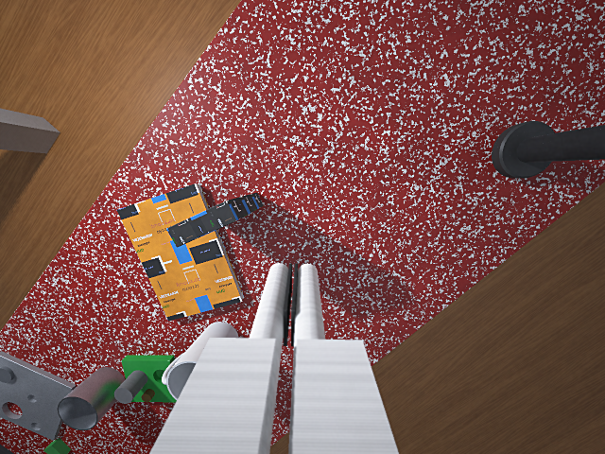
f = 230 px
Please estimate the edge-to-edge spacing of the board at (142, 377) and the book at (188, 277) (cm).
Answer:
9.5
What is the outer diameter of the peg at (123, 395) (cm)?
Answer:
3.9
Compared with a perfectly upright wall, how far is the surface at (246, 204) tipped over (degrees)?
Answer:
0
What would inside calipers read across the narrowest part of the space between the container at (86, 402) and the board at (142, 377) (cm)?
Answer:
1.6
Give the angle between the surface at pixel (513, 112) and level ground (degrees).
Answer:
0
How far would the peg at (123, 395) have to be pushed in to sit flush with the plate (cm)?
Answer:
4.4
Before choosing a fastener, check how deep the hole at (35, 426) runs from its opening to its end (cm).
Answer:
0.5
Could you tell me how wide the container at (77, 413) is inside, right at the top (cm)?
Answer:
7.9
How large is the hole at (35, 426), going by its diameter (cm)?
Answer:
2.5
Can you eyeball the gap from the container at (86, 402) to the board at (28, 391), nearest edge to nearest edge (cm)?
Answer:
4.6
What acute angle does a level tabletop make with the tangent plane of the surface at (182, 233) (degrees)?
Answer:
0
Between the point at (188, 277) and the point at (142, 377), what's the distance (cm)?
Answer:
26.1
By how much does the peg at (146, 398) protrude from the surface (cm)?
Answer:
1.3
